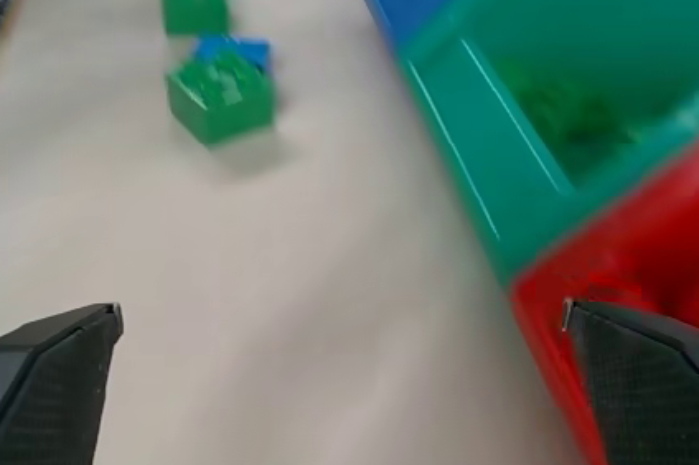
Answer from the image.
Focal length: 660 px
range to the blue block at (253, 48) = 11 inches
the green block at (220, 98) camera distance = 10 inches
